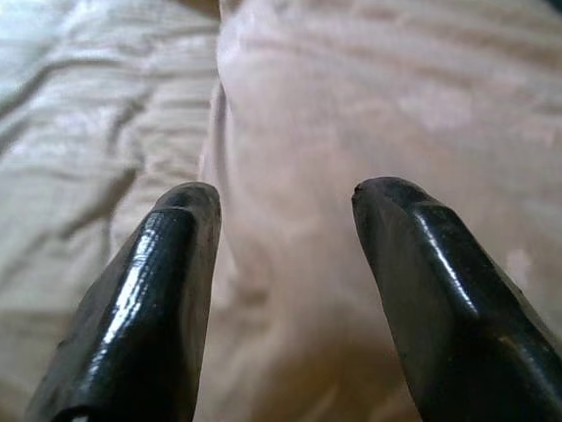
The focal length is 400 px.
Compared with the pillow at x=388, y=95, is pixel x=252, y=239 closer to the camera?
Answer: yes
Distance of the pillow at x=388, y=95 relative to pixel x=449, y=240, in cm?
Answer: 20.1 cm
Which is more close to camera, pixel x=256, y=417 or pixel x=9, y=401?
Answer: pixel x=256, y=417
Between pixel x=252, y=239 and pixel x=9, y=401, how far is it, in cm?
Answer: 18.5 cm
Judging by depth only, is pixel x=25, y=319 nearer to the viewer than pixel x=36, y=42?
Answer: yes
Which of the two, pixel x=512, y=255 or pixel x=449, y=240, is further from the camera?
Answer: pixel x=512, y=255
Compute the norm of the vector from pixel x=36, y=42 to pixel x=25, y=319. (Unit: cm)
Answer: 45.6 cm
